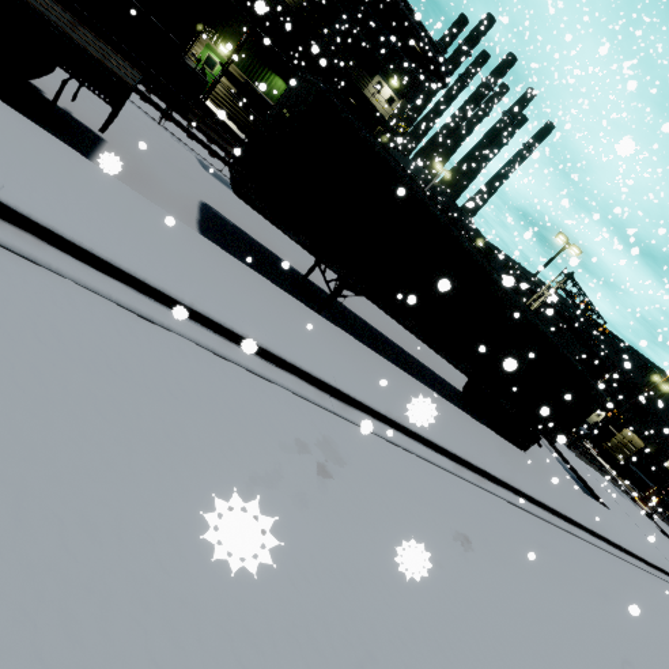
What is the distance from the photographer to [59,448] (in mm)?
3331

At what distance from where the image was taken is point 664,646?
10526 mm

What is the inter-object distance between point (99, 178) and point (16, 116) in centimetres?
125

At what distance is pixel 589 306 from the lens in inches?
1338

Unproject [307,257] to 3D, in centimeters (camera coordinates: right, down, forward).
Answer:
(-91, -270, 1597)

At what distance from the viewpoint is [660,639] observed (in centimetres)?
1072

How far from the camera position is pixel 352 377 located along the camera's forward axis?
328 inches

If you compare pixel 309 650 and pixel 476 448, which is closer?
pixel 309 650

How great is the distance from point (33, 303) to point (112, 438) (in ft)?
5.37

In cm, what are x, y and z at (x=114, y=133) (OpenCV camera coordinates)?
(-521, -473, 1094)

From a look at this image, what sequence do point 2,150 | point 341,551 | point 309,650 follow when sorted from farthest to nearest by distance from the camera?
point 2,150
point 341,551
point 309,650

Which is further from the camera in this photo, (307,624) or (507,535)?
(507,535)

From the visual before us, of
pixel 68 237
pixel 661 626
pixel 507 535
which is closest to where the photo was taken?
pixel 68 237

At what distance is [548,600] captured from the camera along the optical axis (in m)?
7.57

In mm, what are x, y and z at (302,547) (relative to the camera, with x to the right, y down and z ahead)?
(-311, 2150, 4274)

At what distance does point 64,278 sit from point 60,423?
6.92 ft

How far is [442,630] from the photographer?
15.8 feet

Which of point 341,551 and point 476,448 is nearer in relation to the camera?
point 341,551

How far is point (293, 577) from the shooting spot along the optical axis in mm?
3901

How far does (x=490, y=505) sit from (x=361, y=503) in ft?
16.3

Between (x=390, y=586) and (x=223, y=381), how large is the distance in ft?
10.4

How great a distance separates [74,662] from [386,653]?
110 inches

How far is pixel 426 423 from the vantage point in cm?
231
